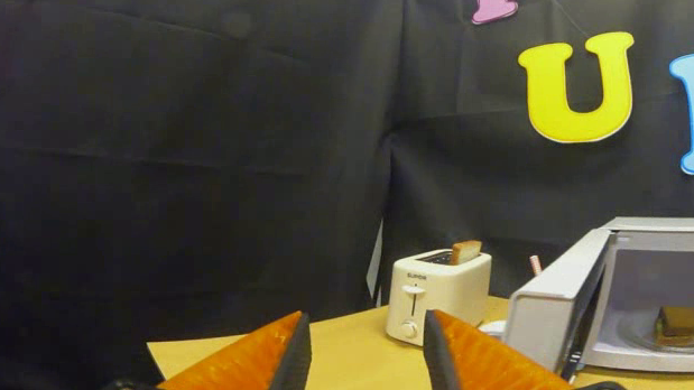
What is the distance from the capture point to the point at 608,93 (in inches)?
25.33

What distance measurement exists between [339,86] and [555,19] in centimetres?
66.7

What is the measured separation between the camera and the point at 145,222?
0.763 meters

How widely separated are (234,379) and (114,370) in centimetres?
95.4

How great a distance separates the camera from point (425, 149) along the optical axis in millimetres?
1066

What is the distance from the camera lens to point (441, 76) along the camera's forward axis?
104.1 centimetres

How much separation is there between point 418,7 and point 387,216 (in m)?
0.869

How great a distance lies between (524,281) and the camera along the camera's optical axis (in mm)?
817

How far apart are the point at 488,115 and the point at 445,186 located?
0.257 metres

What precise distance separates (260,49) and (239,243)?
587 mm

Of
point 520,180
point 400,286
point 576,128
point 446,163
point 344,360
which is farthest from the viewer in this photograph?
point 446,163

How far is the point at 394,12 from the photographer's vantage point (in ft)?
3.851

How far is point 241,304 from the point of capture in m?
0.916

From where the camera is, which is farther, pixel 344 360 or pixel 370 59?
pixel 370 59

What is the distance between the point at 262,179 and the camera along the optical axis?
93.8 centimetres

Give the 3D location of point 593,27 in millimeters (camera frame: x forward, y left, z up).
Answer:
(663, -603, 466)

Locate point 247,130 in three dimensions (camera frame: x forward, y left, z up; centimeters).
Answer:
(90.1, 25.7, 18.5)

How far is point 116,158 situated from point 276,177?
41.9 cm

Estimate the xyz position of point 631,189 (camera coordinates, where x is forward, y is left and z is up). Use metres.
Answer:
(0.605, -0.595, 0.000)

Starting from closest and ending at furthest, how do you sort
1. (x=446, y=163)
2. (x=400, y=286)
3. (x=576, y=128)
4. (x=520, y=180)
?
(x=400, y=286), (x=576, y=128), (x=520, y=180), (x=446, y=163)

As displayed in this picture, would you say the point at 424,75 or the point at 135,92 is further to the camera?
the point at 424,75

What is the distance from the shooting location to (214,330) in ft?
2.859

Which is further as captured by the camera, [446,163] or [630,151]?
[446,163]
